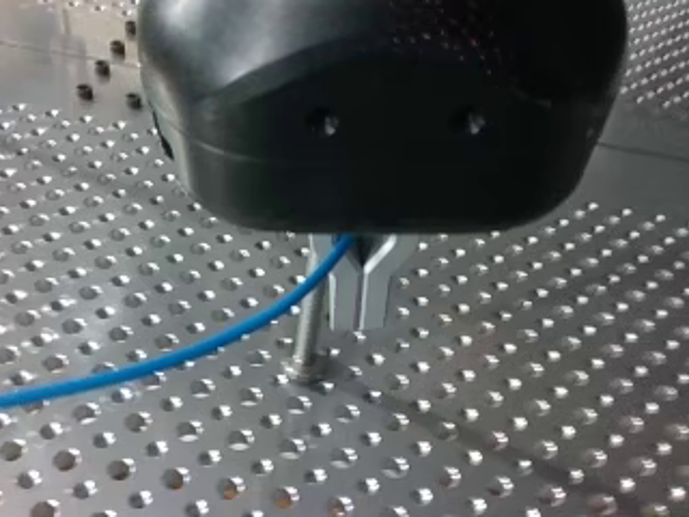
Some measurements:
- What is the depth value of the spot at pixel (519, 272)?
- 0.344 m
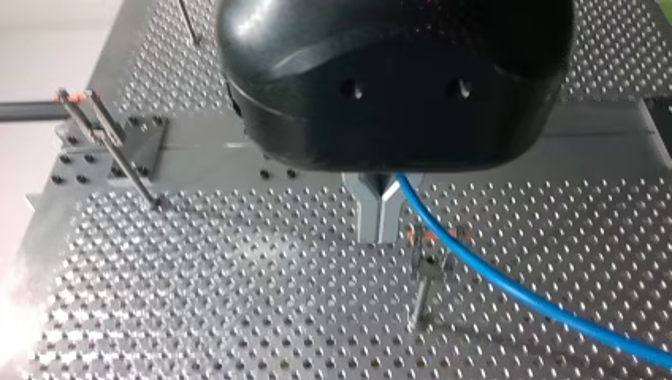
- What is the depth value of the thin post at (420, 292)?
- 0.385 m
